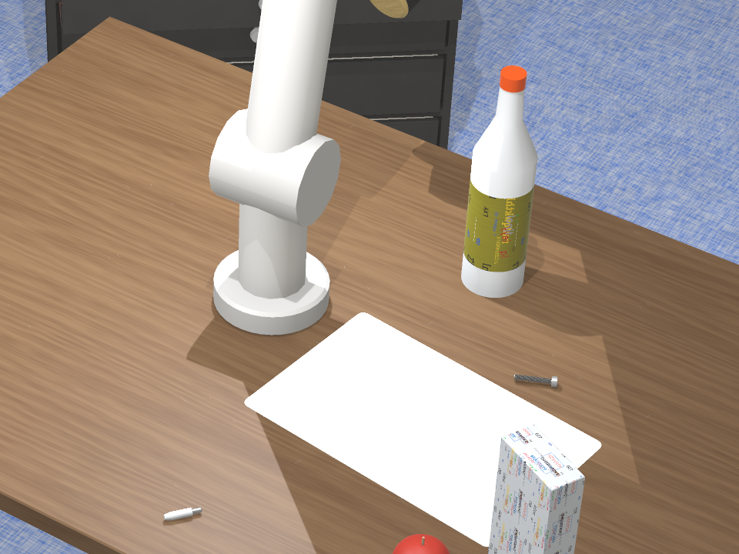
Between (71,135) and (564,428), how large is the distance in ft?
2.641

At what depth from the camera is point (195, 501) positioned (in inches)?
101.49

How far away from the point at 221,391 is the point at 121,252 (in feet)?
0.919

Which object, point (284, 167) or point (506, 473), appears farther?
point (284, 167)

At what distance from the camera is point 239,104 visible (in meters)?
3.162

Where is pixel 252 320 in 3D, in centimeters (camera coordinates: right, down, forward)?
(-13.7, 5.1, 278.3)

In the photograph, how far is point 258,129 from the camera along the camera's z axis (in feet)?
8.760

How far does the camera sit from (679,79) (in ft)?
16.127

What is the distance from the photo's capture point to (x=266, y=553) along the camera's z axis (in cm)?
252.2

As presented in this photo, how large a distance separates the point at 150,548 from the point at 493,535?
36.3cm

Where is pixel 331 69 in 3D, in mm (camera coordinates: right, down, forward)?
(-70, -384, 4408)

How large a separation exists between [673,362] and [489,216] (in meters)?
0.276

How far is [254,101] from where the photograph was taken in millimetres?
2666

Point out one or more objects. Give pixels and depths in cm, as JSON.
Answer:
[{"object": "bolt", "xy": [538, 379], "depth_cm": 274.9}, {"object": "bottle", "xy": [500, 196], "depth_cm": 277.7}]

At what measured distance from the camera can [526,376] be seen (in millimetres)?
2750

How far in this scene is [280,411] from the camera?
2.696 meters
